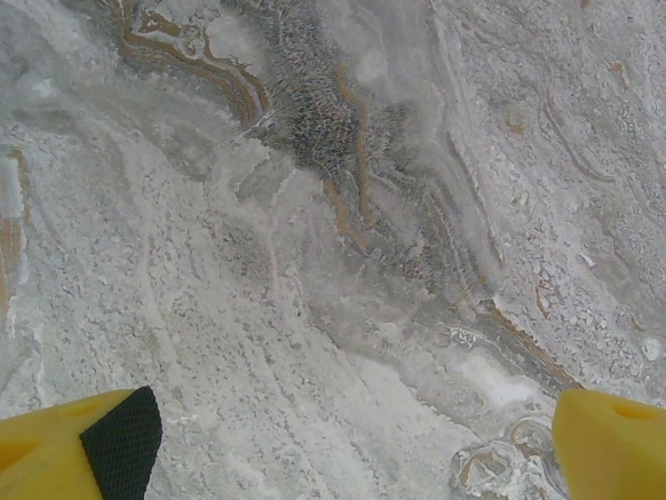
Operator: I need to know: is the surface at (189, 214) nearer the camera than the surface at (601, 351) is?
Robot: Yep.
Operator: I need to know: is the surface at (200, 363) nearer the camera than the surface at (592, 34) is?
Robot: Yep.
Operator: I need to know: is the surface at (475, 12) nearer the camera than the surface at (191, 380) is?
Robot: Nope.
Operator: Check whether the distance from the camera to the surface at (204, 426) is below 10 centimetres.
Robot: Nope.
